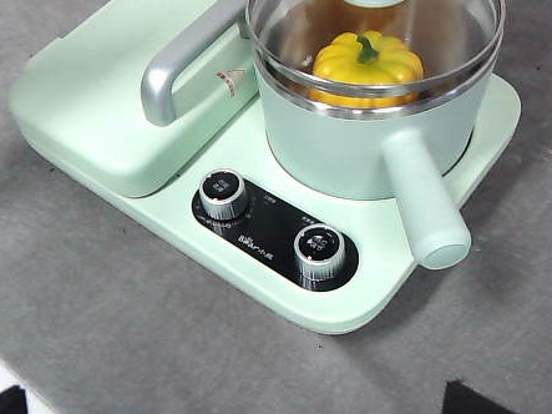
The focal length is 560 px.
Viewed from the camera, which direction does the lid at (450, 19) move if it trades places with the curved silver handle at (208, 26): right or left? Left.
If a scanner swept across the photo starting from its left edge, which would it reach first, the curved silver handle at (208, 26) or the lid at (450, 19)? The curved silver handle.
